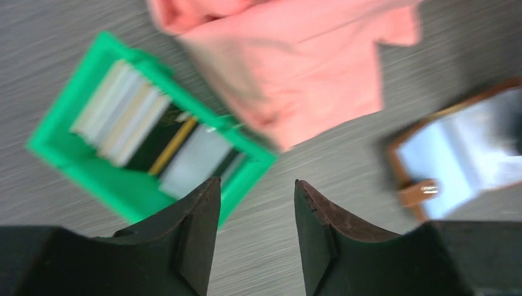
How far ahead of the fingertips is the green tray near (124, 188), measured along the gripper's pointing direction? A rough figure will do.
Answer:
approximately 5 centimeters
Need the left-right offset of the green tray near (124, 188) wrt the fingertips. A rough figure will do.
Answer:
left: 13 centimeters
